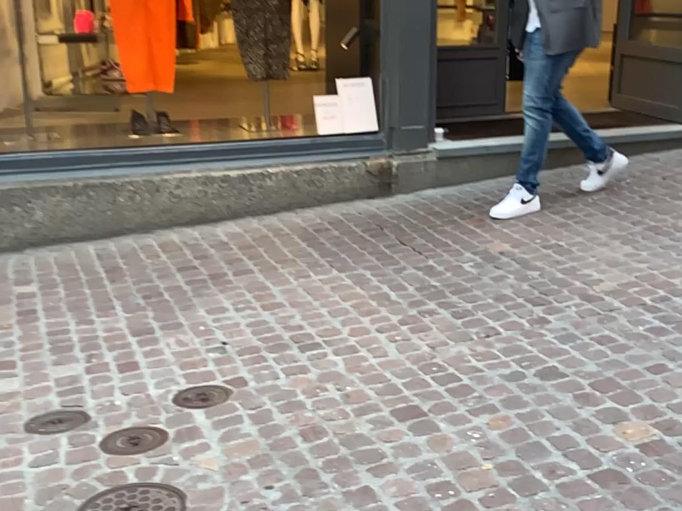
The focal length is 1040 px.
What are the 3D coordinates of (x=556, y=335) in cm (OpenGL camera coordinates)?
(78, -29, -373)

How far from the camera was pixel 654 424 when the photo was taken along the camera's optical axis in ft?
9.86

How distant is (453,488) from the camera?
2.73 metres

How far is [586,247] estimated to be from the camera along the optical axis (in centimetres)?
471

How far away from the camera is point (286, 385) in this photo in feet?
11.5

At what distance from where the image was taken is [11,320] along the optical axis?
4.31 meters

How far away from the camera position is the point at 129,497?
282 centimetres

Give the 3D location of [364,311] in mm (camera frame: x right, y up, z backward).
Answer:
(96, -224, -4145)

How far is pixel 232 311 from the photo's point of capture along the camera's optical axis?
168 inches

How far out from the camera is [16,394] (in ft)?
11.7

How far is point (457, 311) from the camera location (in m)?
4.06
